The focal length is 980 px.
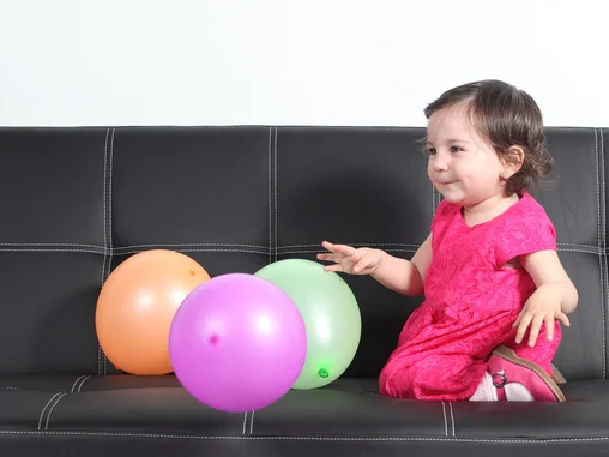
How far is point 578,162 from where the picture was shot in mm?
2403

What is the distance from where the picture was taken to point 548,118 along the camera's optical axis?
2958mm

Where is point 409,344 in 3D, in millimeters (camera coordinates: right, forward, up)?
(224, 2093, -249)

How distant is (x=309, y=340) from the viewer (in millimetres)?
2018

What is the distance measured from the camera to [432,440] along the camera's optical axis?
1652 mm

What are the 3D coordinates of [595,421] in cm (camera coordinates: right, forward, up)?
(50, 169, -33)

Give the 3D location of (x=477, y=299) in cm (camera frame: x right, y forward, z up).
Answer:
(36, 203, -15)

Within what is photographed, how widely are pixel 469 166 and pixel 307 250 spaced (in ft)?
1.78

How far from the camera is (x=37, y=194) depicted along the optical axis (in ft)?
8.09

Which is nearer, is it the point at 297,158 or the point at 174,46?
the point at 297,158

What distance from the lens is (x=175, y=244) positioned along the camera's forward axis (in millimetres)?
2435

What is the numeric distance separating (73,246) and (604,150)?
1.34 meters

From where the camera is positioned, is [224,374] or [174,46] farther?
[174,46]

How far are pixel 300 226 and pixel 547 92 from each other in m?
0.99

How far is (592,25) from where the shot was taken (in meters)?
2.95

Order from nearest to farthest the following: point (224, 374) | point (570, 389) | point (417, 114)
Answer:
point (224, 374)
point (570, 389)
point (417, 114)

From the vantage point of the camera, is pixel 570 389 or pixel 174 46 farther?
pixel 174 46

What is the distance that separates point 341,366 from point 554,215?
2.28 feet

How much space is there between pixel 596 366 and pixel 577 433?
0.69 meters

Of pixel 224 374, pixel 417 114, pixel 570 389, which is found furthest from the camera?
pixel 417 114

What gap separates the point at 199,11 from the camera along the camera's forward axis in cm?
299

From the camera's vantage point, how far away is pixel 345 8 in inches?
117

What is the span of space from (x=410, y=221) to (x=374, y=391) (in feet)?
1.66
